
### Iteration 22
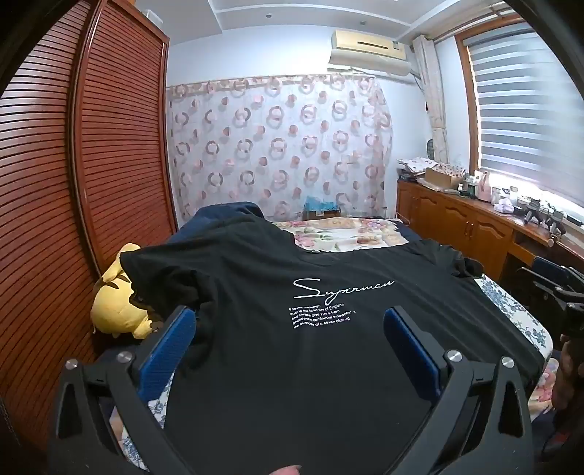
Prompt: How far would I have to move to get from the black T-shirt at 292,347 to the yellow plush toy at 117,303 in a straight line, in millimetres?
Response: 570 mm.

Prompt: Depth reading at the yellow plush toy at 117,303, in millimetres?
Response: 502 mm.

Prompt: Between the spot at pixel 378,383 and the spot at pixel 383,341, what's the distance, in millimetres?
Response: 72 mm.

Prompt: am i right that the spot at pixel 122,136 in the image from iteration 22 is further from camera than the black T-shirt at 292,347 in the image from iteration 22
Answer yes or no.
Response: Yes.


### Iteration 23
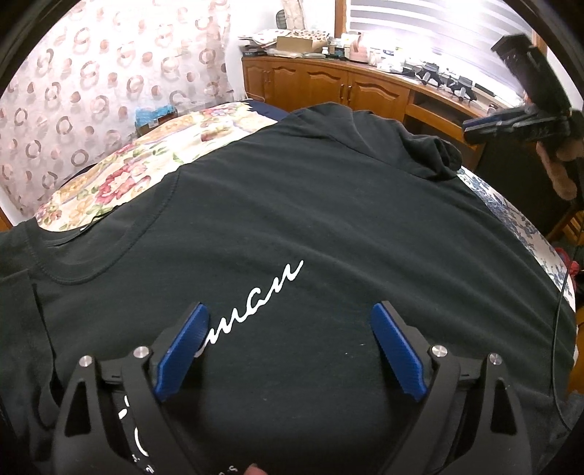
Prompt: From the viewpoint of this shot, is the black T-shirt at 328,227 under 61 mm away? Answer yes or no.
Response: No.

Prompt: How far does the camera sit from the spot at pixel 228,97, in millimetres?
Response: 1663 mm.

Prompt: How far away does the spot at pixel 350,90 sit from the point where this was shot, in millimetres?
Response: 1072 mm.


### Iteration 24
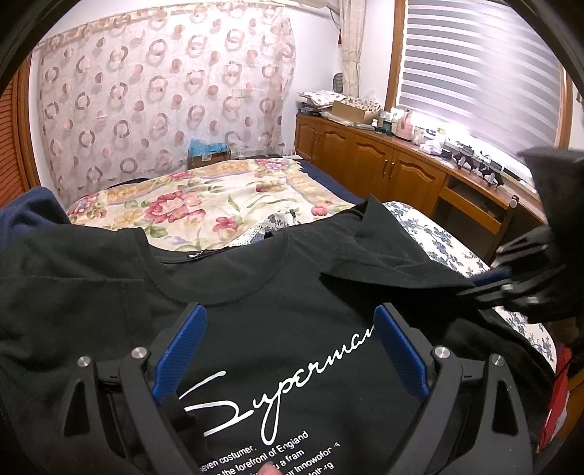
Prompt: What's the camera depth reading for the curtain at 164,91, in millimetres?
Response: 1249 mm.

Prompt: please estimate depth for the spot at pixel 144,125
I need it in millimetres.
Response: 1313 mm.

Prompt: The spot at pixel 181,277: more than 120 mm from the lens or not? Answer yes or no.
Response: Yes.


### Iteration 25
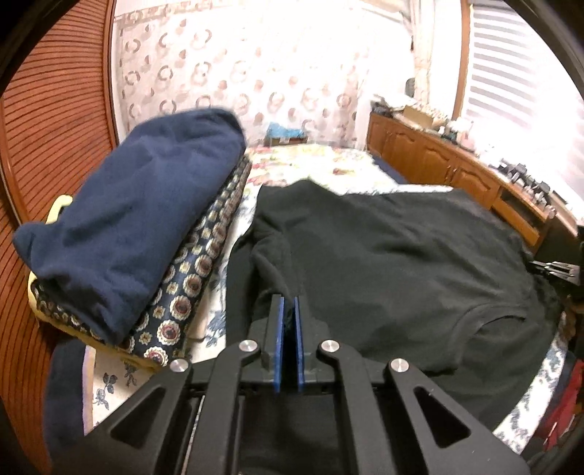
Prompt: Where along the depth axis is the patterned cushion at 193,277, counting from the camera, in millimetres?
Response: 151 mm.


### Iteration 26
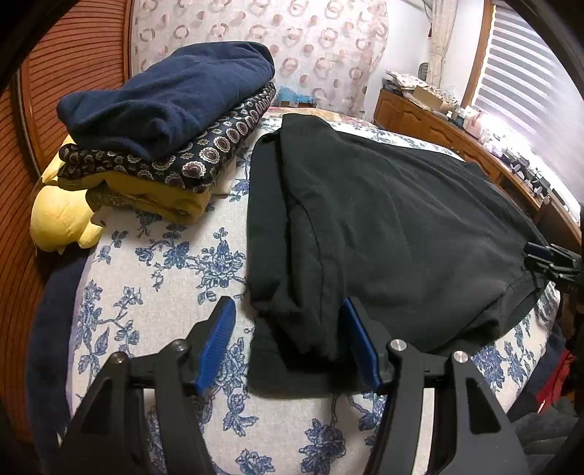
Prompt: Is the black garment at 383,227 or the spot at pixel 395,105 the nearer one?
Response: The black garment at 383,227.

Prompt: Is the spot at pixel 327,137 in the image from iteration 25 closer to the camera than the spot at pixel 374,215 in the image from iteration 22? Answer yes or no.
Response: Yes.

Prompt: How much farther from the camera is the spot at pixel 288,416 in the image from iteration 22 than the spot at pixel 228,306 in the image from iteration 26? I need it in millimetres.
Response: 72 mm.

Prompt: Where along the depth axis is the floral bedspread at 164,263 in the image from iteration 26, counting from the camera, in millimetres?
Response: 139 mm.

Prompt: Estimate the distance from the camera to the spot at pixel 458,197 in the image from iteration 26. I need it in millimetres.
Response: 251 mm.

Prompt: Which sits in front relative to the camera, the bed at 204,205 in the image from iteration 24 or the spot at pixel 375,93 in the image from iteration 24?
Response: The bed at 204,205 in the image from iteration 24.

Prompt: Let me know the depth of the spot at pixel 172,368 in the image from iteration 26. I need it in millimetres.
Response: 59 mm.

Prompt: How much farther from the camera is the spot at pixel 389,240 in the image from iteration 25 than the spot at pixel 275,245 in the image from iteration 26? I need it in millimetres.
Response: 100 mm.

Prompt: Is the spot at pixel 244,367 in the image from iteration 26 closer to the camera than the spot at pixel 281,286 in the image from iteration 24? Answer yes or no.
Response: Yes.

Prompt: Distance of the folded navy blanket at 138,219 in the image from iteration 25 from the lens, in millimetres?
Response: 131 mm.

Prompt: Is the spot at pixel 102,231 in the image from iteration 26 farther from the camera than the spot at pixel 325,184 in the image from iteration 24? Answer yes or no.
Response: No.

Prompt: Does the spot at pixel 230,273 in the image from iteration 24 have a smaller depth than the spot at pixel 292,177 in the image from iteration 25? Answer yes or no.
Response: Yes.

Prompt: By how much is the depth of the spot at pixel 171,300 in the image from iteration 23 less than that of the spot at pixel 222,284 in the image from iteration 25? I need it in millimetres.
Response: 101 mm.

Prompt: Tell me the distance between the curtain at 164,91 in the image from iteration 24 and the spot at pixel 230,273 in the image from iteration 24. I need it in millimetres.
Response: 1829 mm.

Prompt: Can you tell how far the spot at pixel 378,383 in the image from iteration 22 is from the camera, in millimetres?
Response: 207 mm.

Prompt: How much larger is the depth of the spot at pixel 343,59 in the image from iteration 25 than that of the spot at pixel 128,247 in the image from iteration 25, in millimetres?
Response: 1382 mm.

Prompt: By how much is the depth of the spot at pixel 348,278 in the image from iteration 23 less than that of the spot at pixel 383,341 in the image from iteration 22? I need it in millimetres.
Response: 144 mm.

